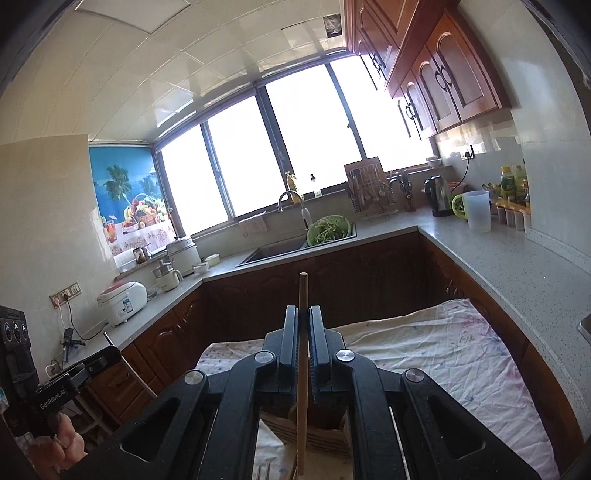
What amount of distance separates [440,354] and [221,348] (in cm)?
62.1

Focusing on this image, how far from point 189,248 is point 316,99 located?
167.9cm

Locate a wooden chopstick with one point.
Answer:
(303, 369)

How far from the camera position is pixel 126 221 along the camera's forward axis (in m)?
1.581

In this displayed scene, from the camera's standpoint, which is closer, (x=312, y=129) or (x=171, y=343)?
(x=171, y=343)

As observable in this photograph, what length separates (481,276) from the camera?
472 mm

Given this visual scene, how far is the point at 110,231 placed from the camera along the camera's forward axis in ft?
4.568

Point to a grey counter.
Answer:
(517, 266)

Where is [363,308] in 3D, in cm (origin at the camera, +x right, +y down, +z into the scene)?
(38.3, 33.3, 131.8)

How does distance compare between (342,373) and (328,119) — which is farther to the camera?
(328,119)

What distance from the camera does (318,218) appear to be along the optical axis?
1736mm

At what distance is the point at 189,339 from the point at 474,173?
2094 mm

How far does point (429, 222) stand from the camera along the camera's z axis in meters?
1.068

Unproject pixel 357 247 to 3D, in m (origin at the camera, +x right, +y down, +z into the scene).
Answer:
(0.310, -0.034, 1.208)

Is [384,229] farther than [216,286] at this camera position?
No

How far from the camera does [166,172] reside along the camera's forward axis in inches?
82.66

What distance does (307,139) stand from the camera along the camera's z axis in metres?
1.771

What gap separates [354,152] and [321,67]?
88.5 cm

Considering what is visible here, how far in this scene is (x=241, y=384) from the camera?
6.2 cm
